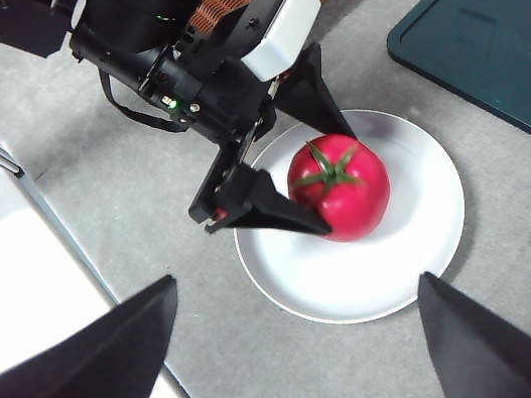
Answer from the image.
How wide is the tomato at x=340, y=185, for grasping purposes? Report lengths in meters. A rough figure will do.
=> 0.08 meters.
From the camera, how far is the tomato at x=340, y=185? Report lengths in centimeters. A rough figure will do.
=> 31 centimeters.
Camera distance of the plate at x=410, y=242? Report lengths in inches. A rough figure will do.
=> 14 inches.
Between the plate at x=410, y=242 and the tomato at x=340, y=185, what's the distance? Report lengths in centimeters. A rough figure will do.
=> 8 centimeters.
